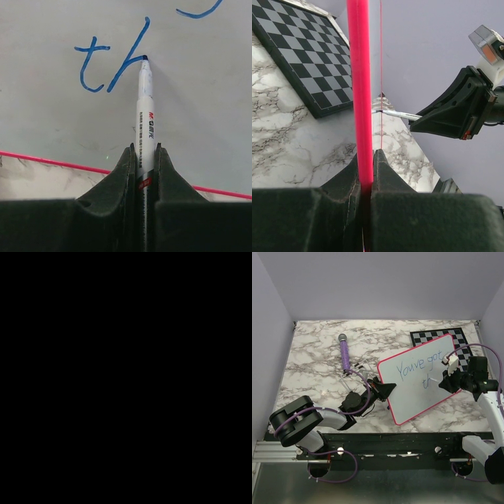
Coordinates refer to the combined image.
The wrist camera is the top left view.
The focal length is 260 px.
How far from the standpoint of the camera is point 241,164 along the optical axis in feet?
0.702

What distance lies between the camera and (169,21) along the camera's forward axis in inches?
5.44

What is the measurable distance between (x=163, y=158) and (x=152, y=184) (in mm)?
32

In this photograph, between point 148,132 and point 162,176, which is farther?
point 148,132

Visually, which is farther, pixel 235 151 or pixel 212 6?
pixel 235 151

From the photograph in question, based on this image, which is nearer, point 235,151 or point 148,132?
point 148,132

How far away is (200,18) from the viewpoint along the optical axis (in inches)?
5.26

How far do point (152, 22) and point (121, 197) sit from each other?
0.101 m

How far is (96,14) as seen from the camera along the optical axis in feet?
0.473

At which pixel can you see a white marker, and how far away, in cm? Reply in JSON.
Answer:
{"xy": [145, 111], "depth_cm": 13.8}

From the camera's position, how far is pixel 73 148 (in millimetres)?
237

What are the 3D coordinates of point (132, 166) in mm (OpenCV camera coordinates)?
(3, 17, 108)

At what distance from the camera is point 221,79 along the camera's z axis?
0.158 m

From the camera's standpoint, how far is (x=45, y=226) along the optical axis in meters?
0.033

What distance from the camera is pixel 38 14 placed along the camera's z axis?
15.1cm

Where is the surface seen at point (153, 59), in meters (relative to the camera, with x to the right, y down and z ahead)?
(0.017, -0.040, 0.157)

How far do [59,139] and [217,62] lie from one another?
0.481 feet
